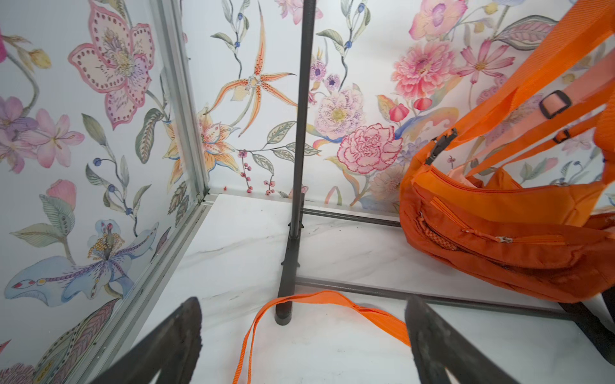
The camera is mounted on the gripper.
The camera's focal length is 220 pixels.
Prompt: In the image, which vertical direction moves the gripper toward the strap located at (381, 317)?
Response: Down.

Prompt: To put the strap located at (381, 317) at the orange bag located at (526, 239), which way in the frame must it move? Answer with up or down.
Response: Up.

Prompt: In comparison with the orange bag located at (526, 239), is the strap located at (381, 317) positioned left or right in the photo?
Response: Left.

